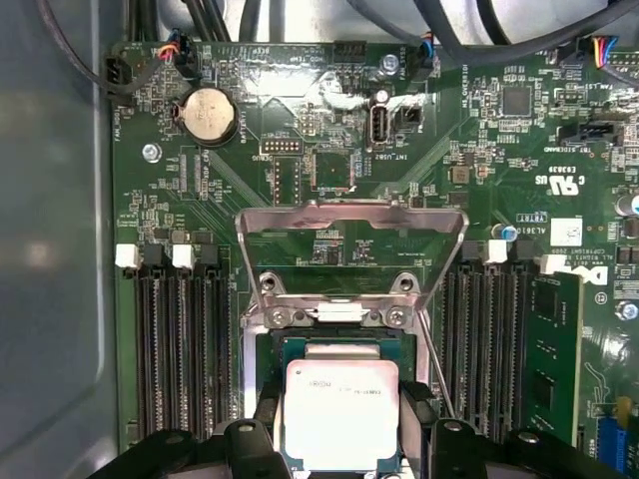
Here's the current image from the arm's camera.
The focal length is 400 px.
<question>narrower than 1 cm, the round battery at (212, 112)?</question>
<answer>no</answer>
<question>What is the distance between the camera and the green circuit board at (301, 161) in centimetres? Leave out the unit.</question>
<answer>16.0</answer>
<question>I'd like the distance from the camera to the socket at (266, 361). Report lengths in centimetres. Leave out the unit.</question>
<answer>16.2</answer>
